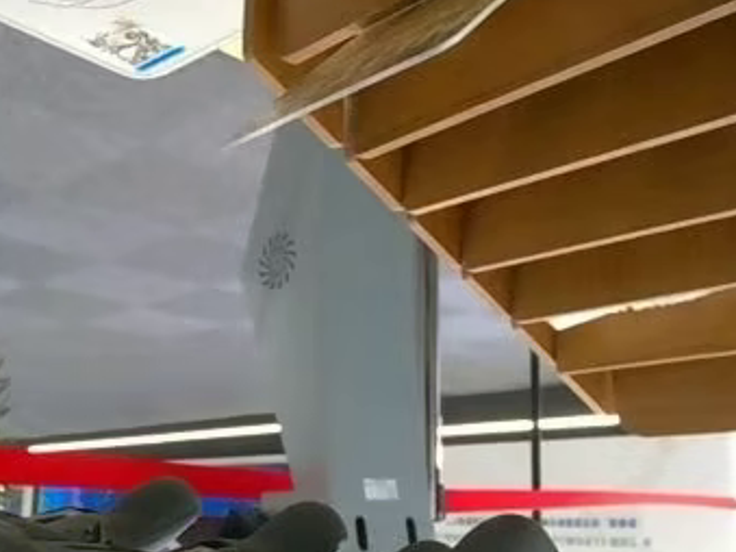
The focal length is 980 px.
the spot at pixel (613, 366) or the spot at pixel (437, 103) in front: The spot at pixel (437, 103).
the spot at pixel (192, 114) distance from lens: 8 feet.
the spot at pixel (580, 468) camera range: 21 feet.
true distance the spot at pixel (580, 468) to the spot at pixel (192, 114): 16 feet.
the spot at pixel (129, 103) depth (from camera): 8 feet.
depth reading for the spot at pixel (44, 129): 8 feet.
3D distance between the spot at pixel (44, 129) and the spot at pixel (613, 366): 8 feet.
